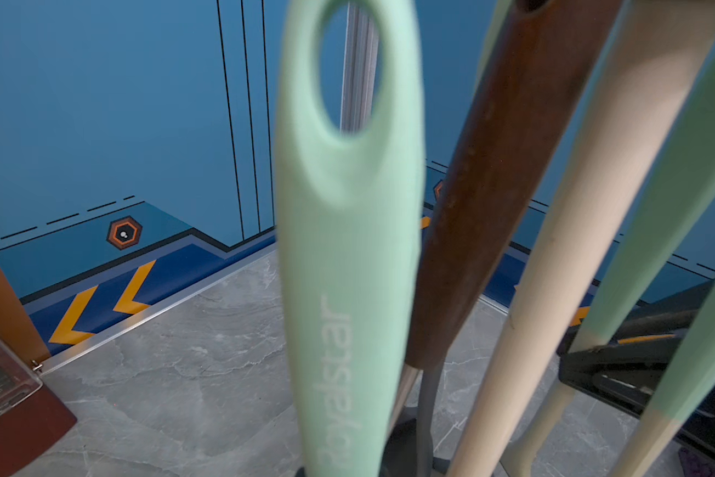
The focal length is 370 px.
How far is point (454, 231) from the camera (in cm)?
9.3
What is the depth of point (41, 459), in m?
0.386
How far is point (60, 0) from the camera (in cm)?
36.3
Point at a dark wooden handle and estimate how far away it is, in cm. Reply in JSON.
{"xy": [560, 20], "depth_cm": 6.6}
